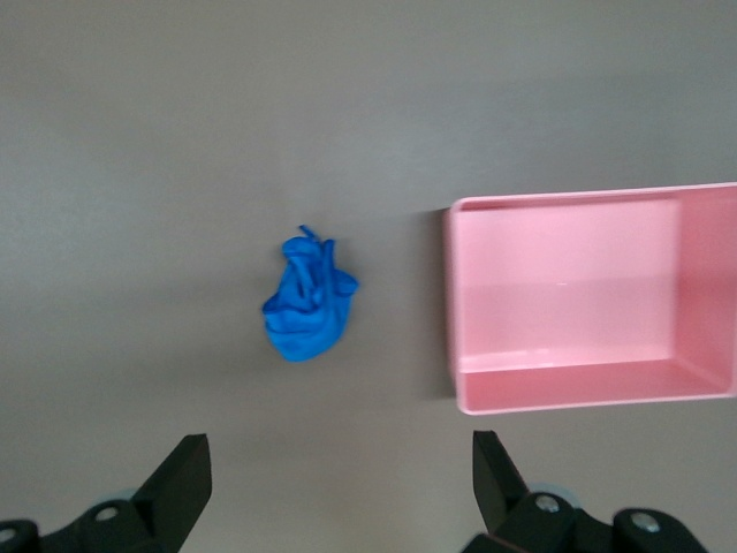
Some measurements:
Input: Of the surface at [270, 274] and the surface at [502, 453], which is a longer way from the camera?
Output: the surface at [270, 274]
Input: Tell me the distance from the viewpoint to the surface at [598, 84].
Output: 537mm
Input: The surface at [652, 135] — depth?
Output: 548mm
